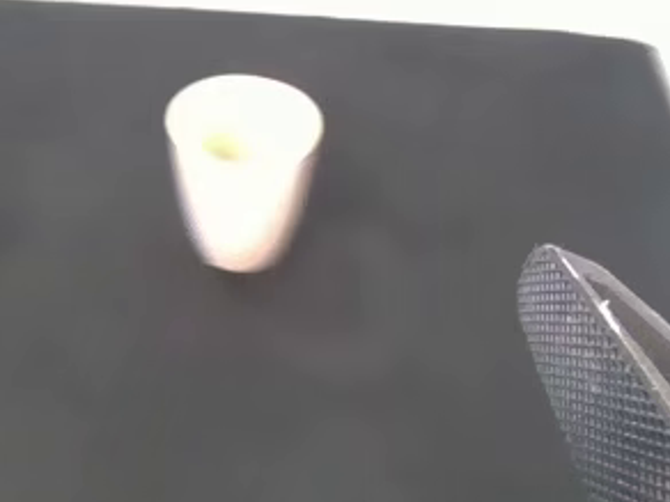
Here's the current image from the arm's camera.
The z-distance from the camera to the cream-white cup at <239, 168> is 39.4 cm.
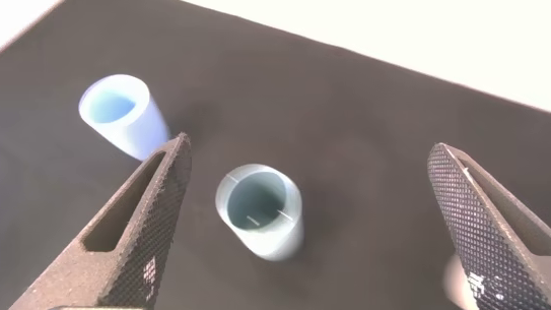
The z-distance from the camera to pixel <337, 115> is 47.8 cm.
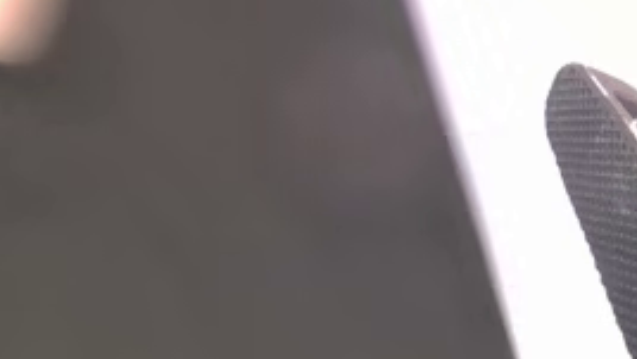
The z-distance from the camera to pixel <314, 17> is 55.3 cm.
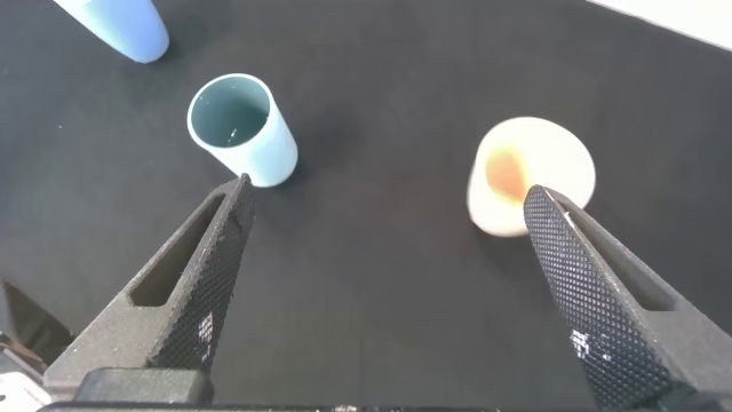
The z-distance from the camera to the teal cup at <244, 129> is 36.3 cm.
